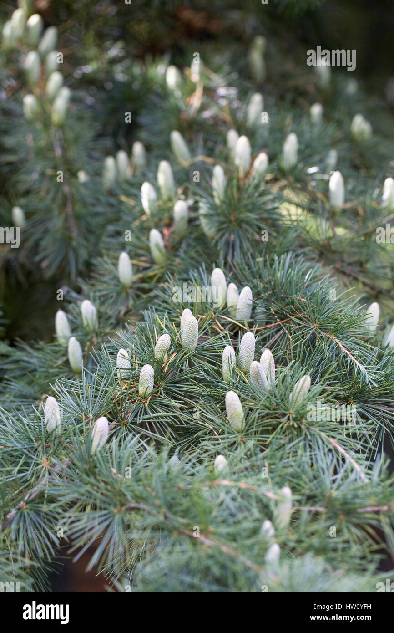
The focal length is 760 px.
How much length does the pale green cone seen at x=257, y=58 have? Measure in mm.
About 47 millimetres
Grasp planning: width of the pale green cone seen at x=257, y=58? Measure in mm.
About 16 millimetres
